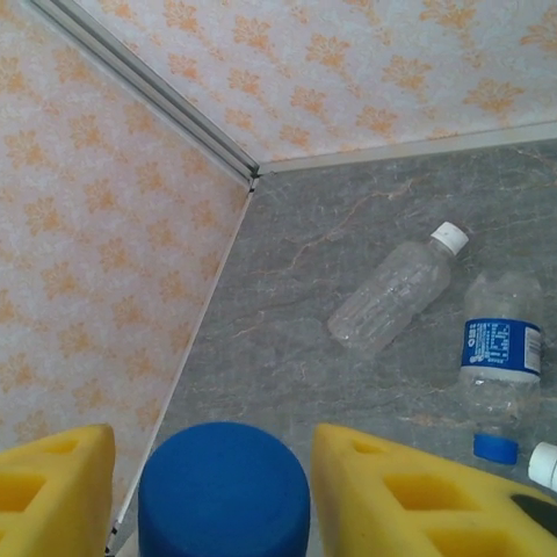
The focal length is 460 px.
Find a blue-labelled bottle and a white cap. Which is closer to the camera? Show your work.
Blue-labelled bottle: at (500, 348), depth ≈ 36.5 cm
White cap: at (449, 238), depth ≈ 44.7 cm
Compare the depths: 36.5 < 44.7
Closer: blue-labelled bottle
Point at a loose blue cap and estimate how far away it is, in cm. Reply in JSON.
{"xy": [496, 447], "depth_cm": 35.8}
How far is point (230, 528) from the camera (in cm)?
7.3
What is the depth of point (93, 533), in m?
0.07
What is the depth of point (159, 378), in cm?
78.5
